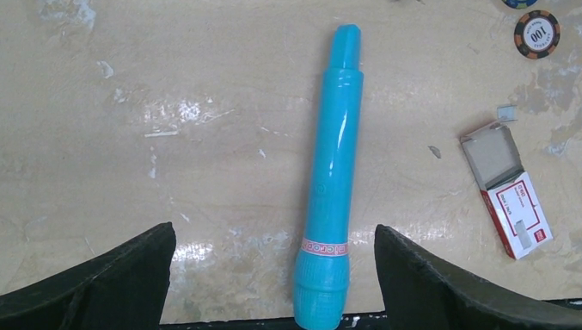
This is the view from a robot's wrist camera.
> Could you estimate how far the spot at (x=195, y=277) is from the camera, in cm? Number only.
30.9
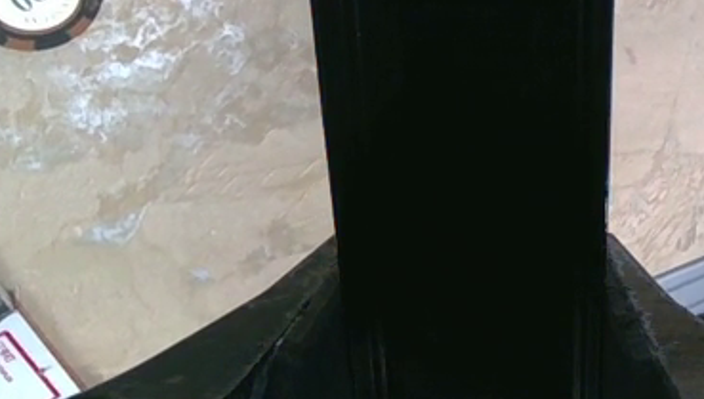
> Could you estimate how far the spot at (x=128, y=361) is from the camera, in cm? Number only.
37.7
